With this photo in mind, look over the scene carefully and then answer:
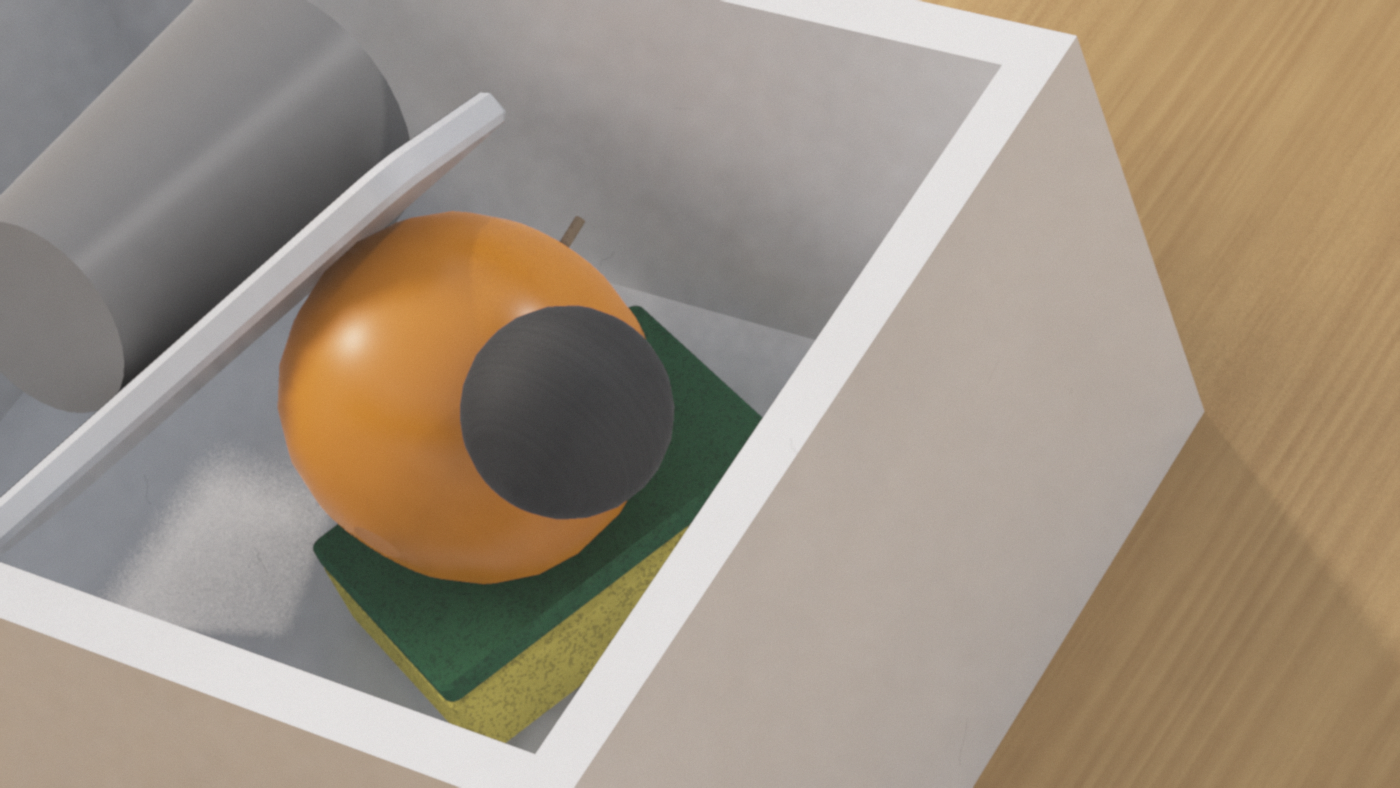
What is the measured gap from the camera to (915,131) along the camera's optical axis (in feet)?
2.892

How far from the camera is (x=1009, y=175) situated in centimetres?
83.5

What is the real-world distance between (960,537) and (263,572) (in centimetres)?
20.1

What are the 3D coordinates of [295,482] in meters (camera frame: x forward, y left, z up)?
(0.997, 0.096, -0.021)

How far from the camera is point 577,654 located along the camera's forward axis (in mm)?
921

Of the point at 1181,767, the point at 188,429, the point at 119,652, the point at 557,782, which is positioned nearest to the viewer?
the point at 557,782

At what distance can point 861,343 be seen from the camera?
31.80 inches

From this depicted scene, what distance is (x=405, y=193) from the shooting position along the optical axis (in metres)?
0.867

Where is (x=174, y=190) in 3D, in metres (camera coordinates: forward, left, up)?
(0.899, 0.112, 0.043)

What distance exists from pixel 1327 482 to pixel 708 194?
0.154 meters

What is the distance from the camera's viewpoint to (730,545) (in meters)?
0.785

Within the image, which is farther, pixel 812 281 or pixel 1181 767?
pixel 812 281

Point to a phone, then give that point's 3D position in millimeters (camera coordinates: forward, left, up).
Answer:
(243, 317), at (875, 95, 16)

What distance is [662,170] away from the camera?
0.952 meters

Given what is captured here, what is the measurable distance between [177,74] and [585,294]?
0.110m

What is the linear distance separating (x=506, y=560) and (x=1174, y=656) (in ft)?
0.467

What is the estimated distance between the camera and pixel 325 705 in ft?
2.593

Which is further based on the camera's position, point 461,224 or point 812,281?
point 812,281

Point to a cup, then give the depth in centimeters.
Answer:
(181, 189), 89.9 centimeters
